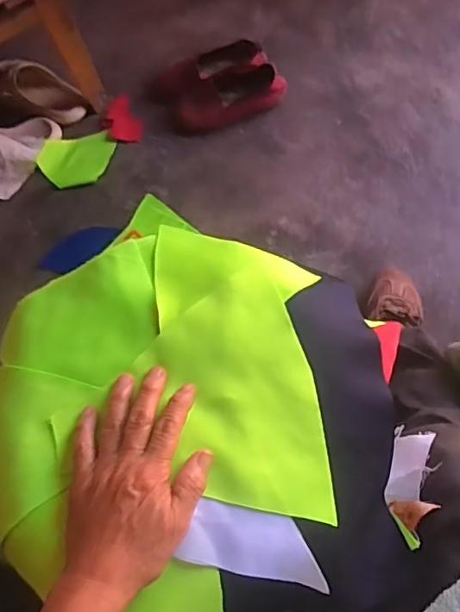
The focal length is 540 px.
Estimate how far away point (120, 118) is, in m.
1.083
